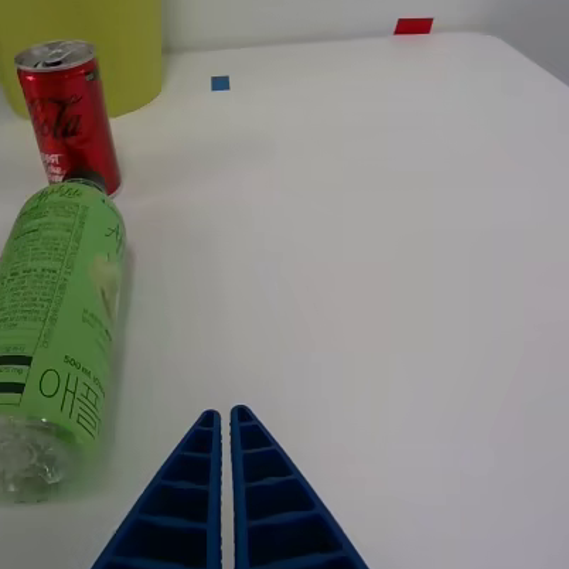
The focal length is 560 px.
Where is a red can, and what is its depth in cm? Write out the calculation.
Pixel: (65, 99)
Endpoints: (34, 127), (105, 113)
Size in the image = √((105 - 34)² + (127 - 113)²) = 72 px
Real size ≈ 4.7 cm
Depth = focal length · real size / size in the image = 560 · 4.7 / 72 = 36.6 cm
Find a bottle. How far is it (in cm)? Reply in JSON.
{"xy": [27, 398], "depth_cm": 19.9}
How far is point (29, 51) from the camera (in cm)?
36.1
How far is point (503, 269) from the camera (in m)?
0.332
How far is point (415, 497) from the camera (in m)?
0.227
